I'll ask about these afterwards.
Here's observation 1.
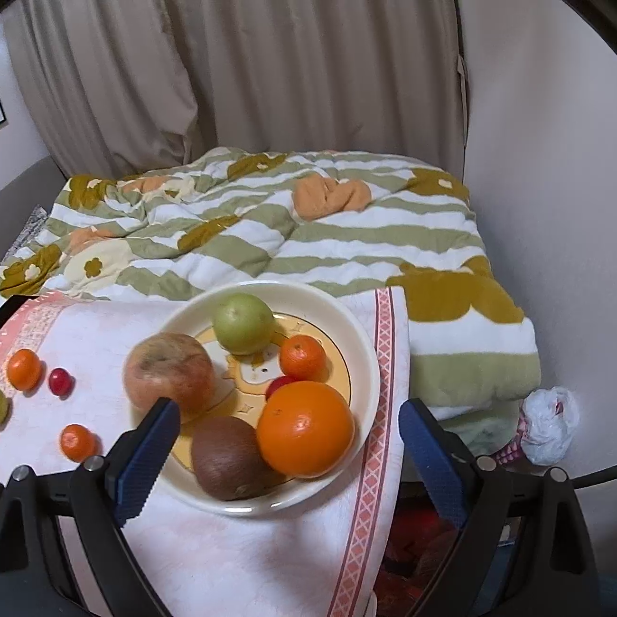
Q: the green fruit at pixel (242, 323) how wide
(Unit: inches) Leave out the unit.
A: 2.0
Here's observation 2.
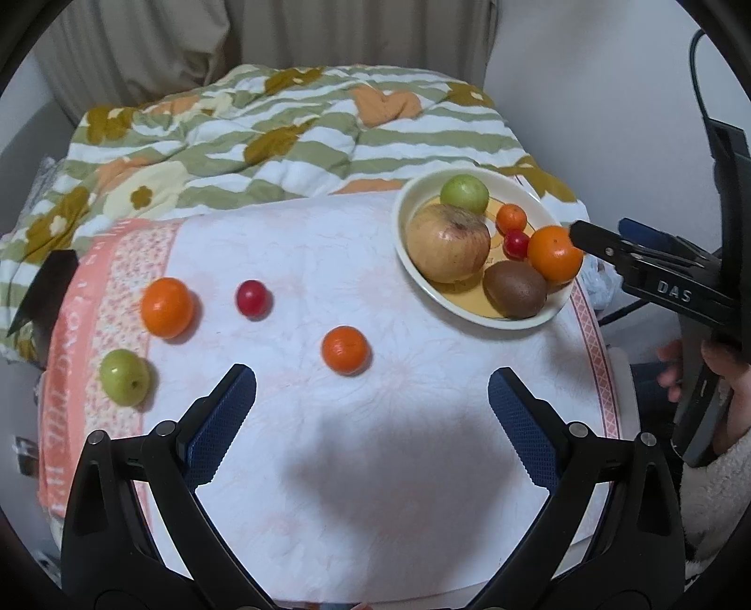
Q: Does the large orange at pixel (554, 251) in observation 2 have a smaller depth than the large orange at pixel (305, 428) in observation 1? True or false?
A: false
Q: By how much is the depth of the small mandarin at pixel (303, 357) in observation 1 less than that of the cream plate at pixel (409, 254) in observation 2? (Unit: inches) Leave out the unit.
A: 1.4
